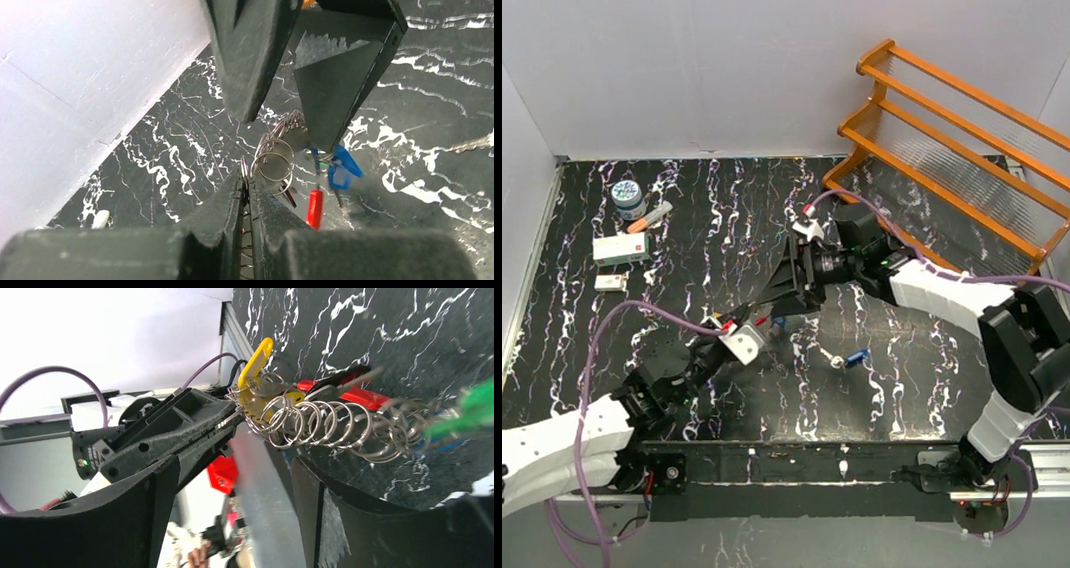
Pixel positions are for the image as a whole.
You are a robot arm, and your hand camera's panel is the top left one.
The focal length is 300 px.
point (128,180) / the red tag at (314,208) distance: 16.2 inches
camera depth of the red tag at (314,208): 8.3 inches
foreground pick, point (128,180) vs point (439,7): point (439,7)
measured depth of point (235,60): 4.3 inches
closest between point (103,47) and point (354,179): point (354,179)
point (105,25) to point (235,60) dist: 21.0 inches
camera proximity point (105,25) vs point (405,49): point (405,49)
